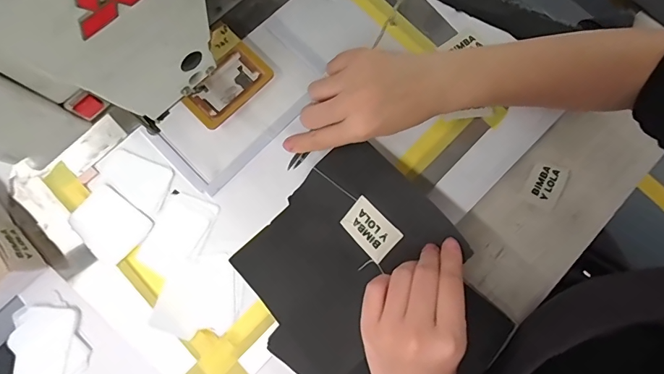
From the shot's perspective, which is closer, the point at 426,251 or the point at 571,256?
the point at 426,251

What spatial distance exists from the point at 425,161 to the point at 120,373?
32.3cm

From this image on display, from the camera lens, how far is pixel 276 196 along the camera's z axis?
14.99 inches

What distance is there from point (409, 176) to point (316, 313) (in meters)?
0.149

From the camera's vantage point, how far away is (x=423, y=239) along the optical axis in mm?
328

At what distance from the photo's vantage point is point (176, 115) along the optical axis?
1.288ft

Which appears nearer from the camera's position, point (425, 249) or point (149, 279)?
point (425, 249)

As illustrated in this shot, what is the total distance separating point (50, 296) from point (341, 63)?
32.2 centimetres

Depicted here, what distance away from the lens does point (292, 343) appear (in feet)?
1.165

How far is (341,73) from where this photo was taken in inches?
11.98

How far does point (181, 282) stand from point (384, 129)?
222 millimetres

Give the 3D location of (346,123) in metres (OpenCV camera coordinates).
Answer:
(0.012, -0.049, 0.308)

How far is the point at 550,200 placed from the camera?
38.7cm

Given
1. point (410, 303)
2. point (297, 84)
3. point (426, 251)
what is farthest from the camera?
point (297, 84)

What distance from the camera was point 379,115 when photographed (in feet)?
0.998

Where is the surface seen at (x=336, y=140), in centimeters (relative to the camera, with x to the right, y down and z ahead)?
(0.5, -3.7, 32.0)

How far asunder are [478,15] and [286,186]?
265 millimetres

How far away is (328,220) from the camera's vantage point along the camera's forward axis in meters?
0.363

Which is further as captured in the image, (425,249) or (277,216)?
(277,216)

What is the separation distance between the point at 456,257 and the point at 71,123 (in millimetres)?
267

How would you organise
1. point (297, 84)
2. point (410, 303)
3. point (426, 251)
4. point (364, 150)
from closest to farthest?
1. point (410, 303)
2. point (426, 251)
3. point (364, 150)
4. point (297, 84)

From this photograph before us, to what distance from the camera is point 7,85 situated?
0.209 metres

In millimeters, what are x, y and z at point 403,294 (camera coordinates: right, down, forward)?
(50, 73, 278)
